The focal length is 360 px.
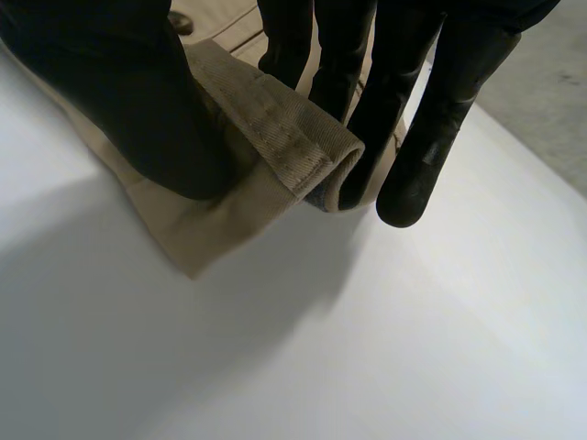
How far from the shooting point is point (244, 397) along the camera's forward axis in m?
0.108

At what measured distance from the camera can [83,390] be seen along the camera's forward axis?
0.302 ft

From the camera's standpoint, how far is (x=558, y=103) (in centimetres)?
57.2

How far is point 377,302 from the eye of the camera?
16.0 centimetres

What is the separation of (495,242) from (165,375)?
0.252m

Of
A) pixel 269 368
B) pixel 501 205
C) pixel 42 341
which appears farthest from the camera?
pixel 501 205

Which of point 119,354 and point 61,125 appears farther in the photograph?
point 61,125

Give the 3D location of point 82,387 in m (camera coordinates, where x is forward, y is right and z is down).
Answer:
(0.092, -0.054, 0.044)

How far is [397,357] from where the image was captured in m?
0.147

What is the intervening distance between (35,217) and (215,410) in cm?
7.9

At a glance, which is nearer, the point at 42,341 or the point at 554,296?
the point at 42,341

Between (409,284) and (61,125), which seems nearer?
(61,125)

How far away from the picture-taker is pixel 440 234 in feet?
0.747

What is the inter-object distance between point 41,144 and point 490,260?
0.253 m

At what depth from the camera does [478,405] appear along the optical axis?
6.16 inches

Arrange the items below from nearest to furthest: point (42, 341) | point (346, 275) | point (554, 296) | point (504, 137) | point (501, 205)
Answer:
1. point (42, 341)
2. point (346, 275)
3. point (554, 296)
4. point (501, 205)
5. point (504, 137)

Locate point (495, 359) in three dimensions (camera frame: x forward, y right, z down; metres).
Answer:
(0.179, 0.103, 0.072)

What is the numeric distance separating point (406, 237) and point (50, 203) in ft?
0.549

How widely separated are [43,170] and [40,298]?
0.046 meters

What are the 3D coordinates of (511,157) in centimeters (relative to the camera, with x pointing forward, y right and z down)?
(48.6, 30.0, -8.1)

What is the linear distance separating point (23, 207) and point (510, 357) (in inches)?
8.72

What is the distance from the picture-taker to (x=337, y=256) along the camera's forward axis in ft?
0.535

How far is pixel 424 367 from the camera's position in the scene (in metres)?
0.151
